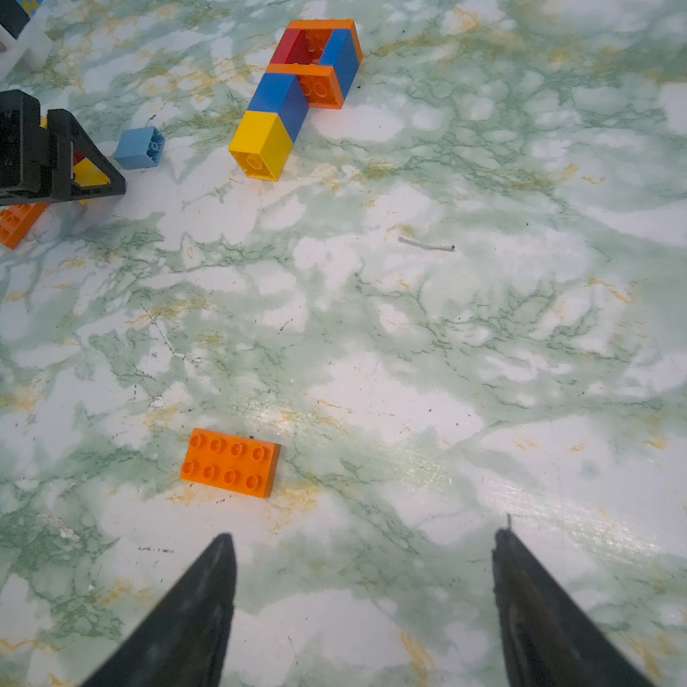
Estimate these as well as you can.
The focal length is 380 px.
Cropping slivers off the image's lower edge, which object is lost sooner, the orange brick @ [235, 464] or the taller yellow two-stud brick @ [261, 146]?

the orange brick

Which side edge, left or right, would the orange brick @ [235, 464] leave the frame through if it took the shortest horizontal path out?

left

